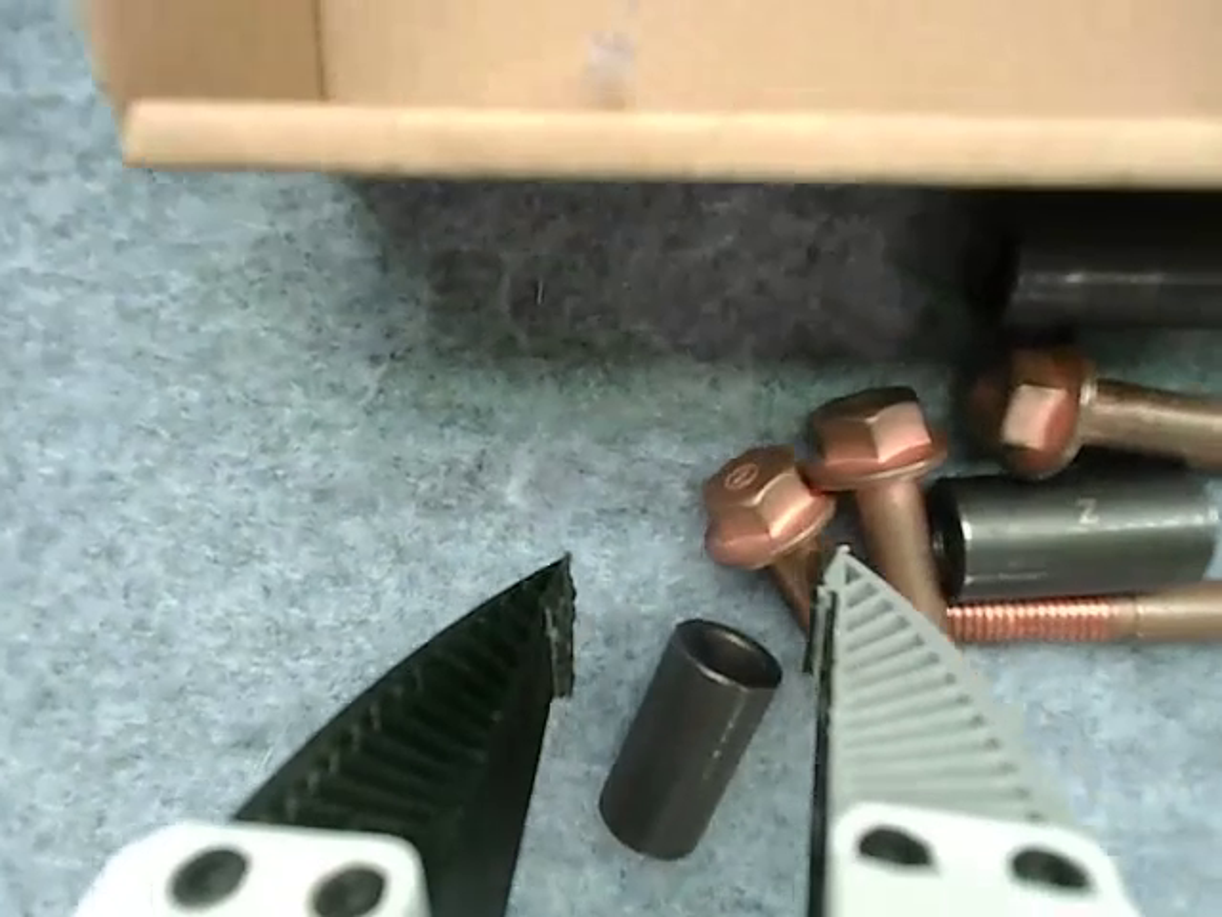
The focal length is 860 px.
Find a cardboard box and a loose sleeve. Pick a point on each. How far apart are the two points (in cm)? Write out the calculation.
Cardboard box: at (573, 138), depth: about 6.7 cm
Loose sleeve: at (692, 734), depth: about 12.8 cm
Offset across the image: about 6.7 cm
Depth offset = 12.8 - 6.7 = 6.1 cm
Total distance = sqrt(offset across the image^2 + depth offset^2) = sqrt(6.7^2 + 6.1^2) = 9.1 cm
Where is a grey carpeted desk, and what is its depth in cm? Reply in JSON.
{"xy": [287, 421], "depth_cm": 13.0}
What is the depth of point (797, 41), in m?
0.111
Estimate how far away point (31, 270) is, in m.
0.124
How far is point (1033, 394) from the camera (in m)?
0.112
